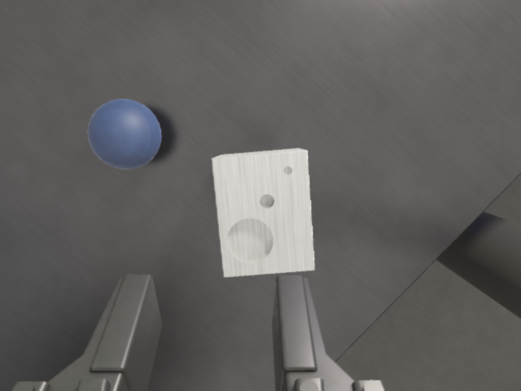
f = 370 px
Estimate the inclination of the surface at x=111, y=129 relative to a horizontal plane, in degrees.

8°

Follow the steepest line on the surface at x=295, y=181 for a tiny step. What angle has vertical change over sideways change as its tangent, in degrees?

0°

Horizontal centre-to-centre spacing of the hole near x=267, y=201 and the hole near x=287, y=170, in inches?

1 in

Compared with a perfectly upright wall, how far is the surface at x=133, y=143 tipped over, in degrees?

55°

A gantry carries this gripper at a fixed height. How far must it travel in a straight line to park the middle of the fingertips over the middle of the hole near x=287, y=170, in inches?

2 in

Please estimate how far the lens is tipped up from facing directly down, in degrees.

9°

